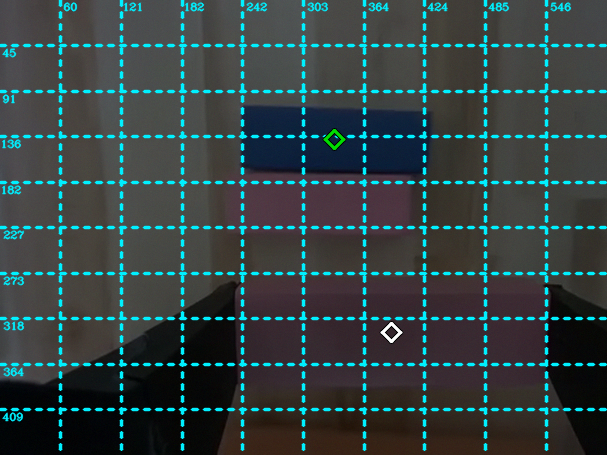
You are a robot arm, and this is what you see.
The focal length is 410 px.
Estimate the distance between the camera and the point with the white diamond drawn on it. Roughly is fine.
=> ~4 in
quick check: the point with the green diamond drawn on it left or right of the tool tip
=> Left
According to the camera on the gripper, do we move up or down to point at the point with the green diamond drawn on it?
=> Up
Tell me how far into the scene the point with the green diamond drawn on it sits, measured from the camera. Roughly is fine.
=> ~6 in
